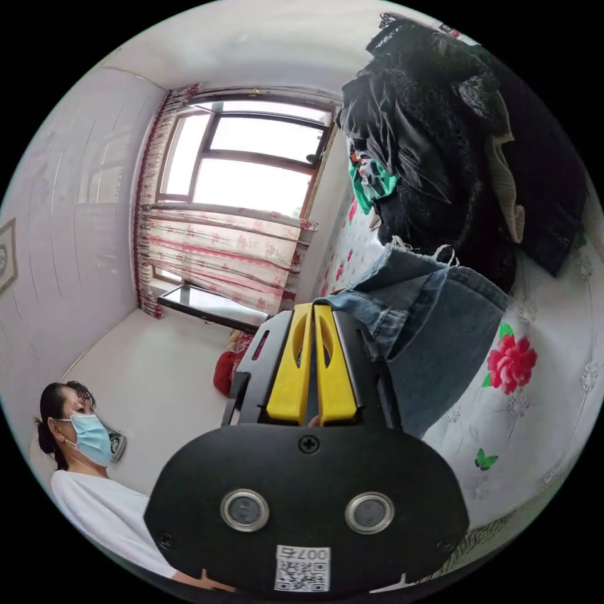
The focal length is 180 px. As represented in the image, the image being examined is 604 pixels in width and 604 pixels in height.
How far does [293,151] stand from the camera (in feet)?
5.20

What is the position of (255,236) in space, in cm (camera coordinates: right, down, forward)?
(-50.4, -82.0, 183.1)

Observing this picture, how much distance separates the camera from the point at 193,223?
1743 millimetres

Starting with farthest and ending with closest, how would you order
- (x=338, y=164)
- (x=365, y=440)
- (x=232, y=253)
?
(x=232, y=253) → (x=338, y=164) → (x=365, y=440)

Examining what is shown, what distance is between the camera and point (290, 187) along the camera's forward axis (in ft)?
5.76

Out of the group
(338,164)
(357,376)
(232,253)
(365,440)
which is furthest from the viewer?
(232,253)

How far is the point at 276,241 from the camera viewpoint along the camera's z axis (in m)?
1.84

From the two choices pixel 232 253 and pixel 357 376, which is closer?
pixel 357 376

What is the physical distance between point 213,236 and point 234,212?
394 mm

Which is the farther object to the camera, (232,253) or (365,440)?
(232,253)

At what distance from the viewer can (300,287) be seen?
6.831 ft

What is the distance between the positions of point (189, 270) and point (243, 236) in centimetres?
88.7

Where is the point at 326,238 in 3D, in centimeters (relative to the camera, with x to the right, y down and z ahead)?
(28.0, -78.0, 183.4)

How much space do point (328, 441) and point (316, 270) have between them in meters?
2.02

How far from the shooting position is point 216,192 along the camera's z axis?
5.766 feet

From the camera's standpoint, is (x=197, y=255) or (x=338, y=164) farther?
(x=197, y=255)

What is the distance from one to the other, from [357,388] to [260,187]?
2287mm

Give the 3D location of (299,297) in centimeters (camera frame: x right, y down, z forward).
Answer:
(-1.7, -15.1, 214.0)

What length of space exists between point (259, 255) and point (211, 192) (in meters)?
1.08

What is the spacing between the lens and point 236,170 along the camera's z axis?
5.425ft

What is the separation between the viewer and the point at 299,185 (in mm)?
1747

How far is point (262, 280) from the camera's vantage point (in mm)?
2039

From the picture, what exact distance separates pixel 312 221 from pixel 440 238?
66.51 inches
